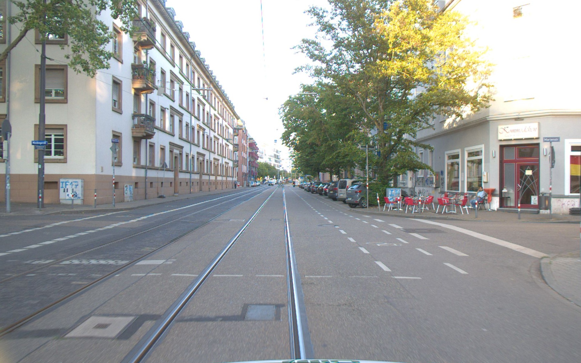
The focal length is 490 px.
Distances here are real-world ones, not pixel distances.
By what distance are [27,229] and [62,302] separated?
10.8 metres

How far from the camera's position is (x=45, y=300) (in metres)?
6.34

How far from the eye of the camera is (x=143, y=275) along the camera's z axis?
26.5ft

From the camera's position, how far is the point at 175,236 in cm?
1369

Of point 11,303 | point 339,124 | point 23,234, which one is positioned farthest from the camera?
point 339,124

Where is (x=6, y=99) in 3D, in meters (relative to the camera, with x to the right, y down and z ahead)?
(-16.08, -4.21, 27.18)

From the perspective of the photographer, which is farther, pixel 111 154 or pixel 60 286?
pixel 111 154

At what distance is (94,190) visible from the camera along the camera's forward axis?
2729 cm

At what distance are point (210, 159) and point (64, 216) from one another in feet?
160

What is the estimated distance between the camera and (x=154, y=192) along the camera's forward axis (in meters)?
39.4

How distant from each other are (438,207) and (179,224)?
15227 mm

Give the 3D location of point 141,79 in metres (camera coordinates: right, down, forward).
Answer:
(-10.70, -6.58, 33.95)

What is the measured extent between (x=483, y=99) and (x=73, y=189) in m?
19.9

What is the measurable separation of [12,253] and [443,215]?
17.1 metres

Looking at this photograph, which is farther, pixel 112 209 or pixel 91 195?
pixel 91 195

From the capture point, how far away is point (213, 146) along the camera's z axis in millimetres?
73306

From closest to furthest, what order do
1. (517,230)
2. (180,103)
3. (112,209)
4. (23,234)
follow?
(23,234) < (517,230) < (112,209) < (180,103)

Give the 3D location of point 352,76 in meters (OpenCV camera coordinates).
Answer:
(3.36, -5.66, 28.59)

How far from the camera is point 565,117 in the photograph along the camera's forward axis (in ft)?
75.5

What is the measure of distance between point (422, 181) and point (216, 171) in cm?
4555

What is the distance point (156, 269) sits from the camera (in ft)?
27.8

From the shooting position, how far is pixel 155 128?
3965 centimetres
